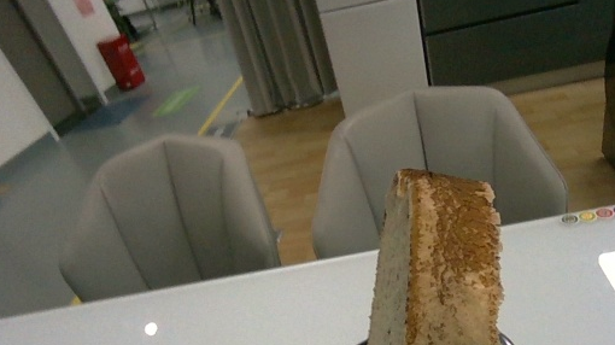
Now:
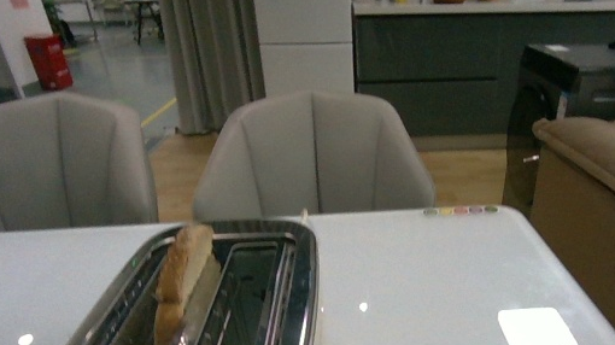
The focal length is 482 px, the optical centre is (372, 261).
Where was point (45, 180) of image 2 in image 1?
[166, 224]
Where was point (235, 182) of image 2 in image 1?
[350, 205]
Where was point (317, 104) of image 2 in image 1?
[421, 104]
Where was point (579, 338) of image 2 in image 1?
out of view
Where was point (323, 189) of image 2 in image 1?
hidden
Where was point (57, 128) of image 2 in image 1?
[168, 172]
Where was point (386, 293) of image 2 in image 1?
[551, 340]
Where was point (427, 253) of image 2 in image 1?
[583, 280]
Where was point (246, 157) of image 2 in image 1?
[356, 175]
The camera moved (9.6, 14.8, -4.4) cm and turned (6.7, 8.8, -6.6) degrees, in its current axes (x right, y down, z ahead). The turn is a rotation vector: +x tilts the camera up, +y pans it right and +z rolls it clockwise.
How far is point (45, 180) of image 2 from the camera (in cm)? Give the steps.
In image 1: (166, 224)
Lens distortion: small
With the camera's turn undone = (166, 224) rotated by (-6.7, -8.8, 6.6) degrees = (76, 250)
Disparity in y = 250 − 180 = 70 px
Pixels from centre = 250 − 261 = -11 px
Depth = (focal length × move down − pixels from centre × move ahead) / disparity = (482 × 14.8 − (-11) × (-4.4)) / 70 = (7133.6 − 48.4) / 70 = 7085.2 / 70 = 101.2 cm
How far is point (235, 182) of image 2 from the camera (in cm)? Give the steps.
In image 1: (350, 205)
Lens distortion: small
With the camera's turn undone = (350, 205) rotated by (-6.7, -8.8, 6.6) degrees = (279, 255)
Disparity in y = 255 − 182 = 73 px
Pixels from centre = 255 − 261 = -6 px
Depth = (focal length × move down − pixels from centre × move ahead) / disparity = (482 × 14.8 − (-6) × (-4.4)) / 73 = (7133.6 − 26.4) / 73 = 7107.2 / 73 = 97.4 cm
